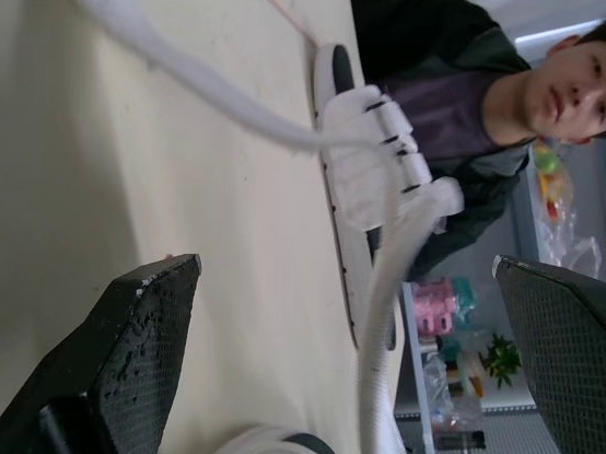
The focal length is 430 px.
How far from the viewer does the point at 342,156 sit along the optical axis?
34.2 centimetres

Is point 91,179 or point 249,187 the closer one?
point 91,179

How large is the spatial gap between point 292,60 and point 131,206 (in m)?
0.242

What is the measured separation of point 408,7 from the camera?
90.1 centimetres

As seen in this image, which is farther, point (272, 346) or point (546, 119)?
point (546, 119)

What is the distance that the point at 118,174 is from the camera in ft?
0.406

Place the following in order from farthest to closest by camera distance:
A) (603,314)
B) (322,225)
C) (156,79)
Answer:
(322,225)
(156,79)
(603,314)

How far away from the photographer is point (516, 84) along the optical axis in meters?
0.849

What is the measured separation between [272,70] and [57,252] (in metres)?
0.215

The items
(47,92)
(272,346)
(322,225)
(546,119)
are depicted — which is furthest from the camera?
(546,119)

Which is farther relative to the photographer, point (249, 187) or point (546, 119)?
point (546, 119)

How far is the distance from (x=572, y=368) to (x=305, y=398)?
19.2 cm

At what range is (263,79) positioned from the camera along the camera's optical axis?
0.260 meters

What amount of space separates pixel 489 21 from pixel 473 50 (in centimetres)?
7.6

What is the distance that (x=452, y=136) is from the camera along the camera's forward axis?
0.897m

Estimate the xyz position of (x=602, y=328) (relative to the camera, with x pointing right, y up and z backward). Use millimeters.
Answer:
(46, -16, -64)

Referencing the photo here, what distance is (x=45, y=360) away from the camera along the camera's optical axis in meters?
0.060

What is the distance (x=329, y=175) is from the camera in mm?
350

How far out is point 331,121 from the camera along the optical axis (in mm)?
339

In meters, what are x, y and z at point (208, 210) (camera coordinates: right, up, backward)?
(-0.037, 0.006, -0.169)

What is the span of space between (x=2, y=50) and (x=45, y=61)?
1.0 cm

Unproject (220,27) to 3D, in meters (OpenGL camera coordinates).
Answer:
(-0.040, 0.097, -0.211)

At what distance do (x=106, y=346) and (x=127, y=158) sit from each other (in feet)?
0.267
